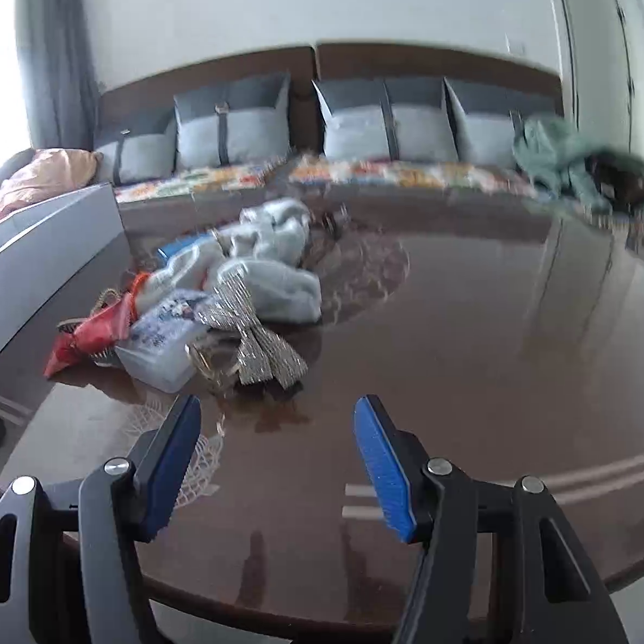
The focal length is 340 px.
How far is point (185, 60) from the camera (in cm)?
136.8
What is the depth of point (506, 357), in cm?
21.4
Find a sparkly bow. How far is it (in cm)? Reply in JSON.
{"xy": [264, 358], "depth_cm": 21.4}
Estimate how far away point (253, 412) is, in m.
0.20
